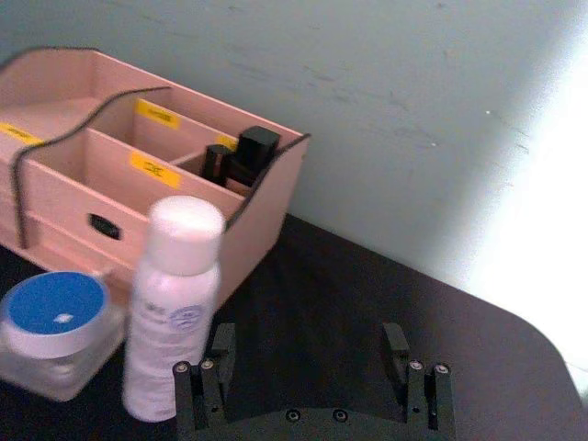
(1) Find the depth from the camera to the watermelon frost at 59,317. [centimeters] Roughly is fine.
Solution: Approximately 21 cm.
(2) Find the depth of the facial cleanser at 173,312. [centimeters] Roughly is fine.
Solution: Approximately 18 cm.
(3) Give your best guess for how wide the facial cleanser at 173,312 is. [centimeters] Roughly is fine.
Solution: About 4 cm.
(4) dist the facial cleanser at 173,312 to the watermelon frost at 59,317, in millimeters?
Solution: It's about 83 mm.
